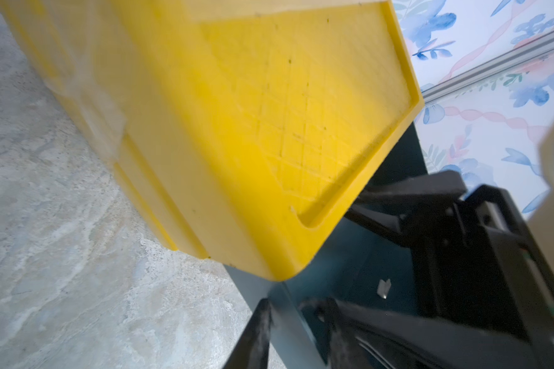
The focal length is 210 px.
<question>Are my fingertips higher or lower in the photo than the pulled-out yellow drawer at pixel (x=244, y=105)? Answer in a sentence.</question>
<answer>In the photo, the fingertips appear lower than the pulled-out yellow drawer at pixel (x=244, y=105).</answer>
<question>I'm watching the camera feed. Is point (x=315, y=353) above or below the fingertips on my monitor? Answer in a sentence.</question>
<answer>In the photo, point (x=315, y=353) is below the fingertips.</answer>
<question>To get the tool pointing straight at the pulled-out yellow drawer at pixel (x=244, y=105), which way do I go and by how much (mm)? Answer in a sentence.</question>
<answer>To point right at the pulled-out yellow drawer at pixel (x=244, y=105), I need to shift 16 mm to the left and 80 mm up.</answer>
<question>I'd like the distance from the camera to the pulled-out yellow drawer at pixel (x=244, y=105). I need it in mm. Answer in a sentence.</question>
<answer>The z-distance from the camera to the pulled-out yellow drawer at pixel (x=244, y=105) is 61 mm.</answer>
